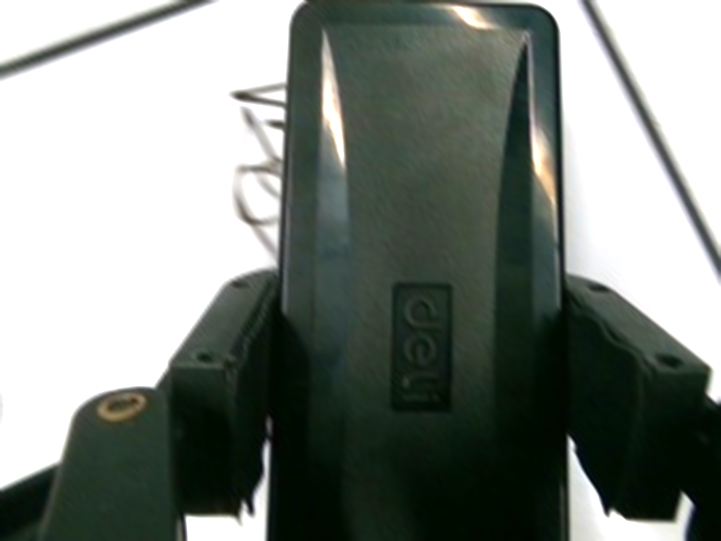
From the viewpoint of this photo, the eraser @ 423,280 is 78 millimeters away.
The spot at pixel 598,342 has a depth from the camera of 71 millimeters.
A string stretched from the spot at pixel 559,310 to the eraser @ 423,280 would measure 20 millimeters.
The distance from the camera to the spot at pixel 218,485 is 65 millimeters.
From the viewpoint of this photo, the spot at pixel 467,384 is 76 millimeters away.
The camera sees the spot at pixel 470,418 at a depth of 75 millimeters.
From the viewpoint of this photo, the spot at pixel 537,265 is 78 millimeters away.
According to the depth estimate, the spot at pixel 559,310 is 78 millimeters from the camera.
